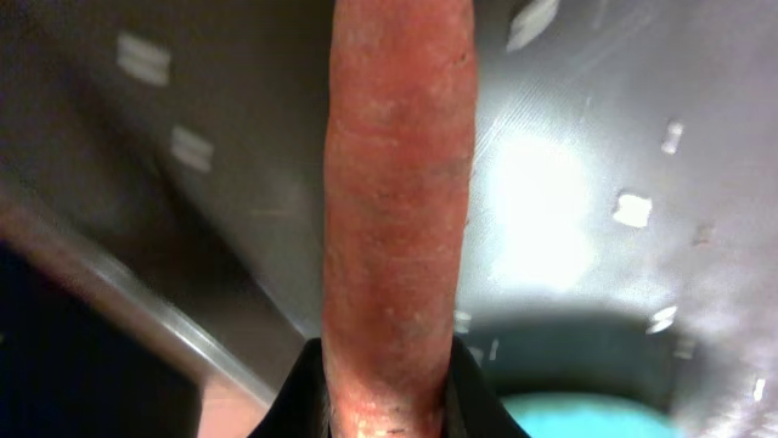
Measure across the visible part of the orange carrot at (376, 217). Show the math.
Actual size ≈ 2.0 cm
Endpoints: (325, 215), (464, 222)
Size in pixels = sqrt((464 - 325)^2 + (222 - 215)^2) = 139 px
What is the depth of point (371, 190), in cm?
5.1
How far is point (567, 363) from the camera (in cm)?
10.8
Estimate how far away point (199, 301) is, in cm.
9.4
